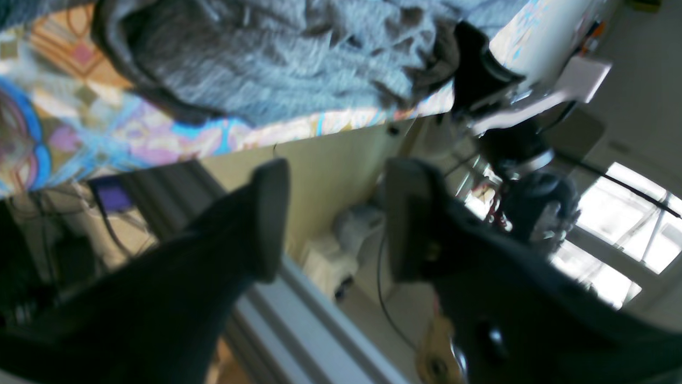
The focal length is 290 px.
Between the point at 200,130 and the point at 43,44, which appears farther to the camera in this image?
the point at 200,130

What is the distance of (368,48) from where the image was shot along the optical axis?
216 millimetres

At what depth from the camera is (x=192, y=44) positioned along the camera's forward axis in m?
0.134

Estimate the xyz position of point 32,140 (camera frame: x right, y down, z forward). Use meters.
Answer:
(-0.129, -0.022, 0.122)

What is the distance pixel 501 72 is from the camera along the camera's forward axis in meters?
0.277

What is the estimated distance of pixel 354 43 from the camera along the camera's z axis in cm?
20.5

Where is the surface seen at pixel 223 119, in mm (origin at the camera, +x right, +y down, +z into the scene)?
(-72, -45, 182)

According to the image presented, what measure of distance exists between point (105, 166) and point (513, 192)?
341 mm

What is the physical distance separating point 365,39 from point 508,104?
0.160m

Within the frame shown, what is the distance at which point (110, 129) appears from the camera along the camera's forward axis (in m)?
0.142

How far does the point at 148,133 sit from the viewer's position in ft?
0.514

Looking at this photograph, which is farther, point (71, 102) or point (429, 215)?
point (71, 102)

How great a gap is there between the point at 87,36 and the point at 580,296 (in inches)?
7.08

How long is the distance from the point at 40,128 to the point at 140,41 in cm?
5.5

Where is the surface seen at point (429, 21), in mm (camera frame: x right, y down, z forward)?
(74, -142, 243)

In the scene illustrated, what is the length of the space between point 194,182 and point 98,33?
0.179 meters

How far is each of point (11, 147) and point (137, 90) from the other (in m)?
0.053

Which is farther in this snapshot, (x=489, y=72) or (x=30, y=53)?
(x=489, y=72)

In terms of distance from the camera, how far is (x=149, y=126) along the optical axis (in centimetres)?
15.5

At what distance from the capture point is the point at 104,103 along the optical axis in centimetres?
13.4

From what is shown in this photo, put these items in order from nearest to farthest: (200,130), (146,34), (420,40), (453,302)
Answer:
(453,302) → (146,34) → (200,130) → (420,40)

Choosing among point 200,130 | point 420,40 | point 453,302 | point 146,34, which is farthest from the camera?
point 420,40

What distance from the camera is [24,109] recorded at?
0.377 ft
